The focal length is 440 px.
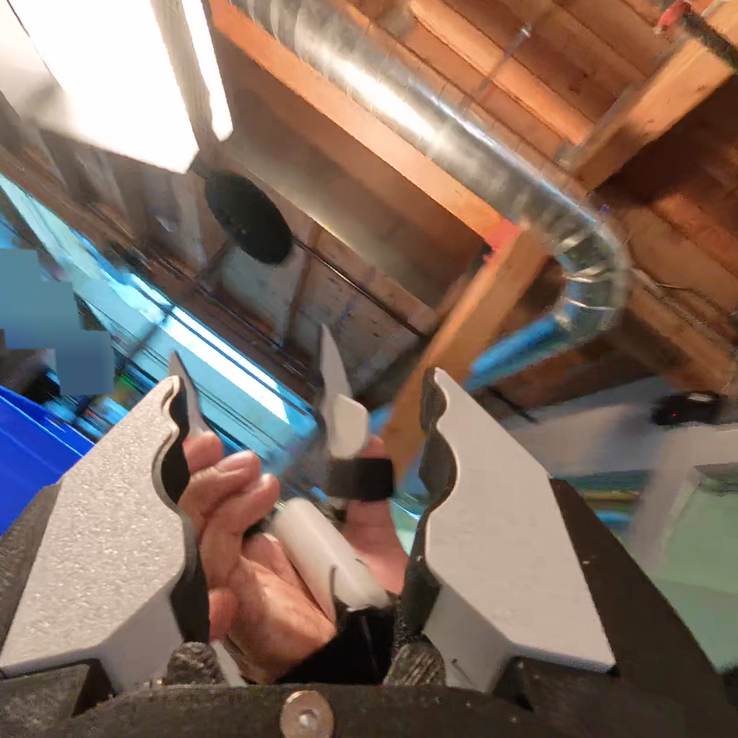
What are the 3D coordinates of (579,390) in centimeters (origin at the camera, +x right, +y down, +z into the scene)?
(159.2, 21.6, 374.2)

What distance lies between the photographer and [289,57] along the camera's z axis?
2.36 m

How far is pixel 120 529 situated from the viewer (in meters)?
0.07

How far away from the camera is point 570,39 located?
227.3 centimetres

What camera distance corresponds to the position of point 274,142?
2.42m

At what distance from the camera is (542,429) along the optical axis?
3.79 metres

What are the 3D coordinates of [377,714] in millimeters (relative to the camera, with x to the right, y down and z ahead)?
(1, 40, 47)

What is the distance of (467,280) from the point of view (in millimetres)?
2551

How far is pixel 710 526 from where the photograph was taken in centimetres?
216.9

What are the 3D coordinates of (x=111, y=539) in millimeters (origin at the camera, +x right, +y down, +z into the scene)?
(-45, 30, 68)

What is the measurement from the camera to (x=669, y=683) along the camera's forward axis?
5.9 centimetres

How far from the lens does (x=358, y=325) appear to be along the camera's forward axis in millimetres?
5124

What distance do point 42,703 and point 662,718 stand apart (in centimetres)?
7.7
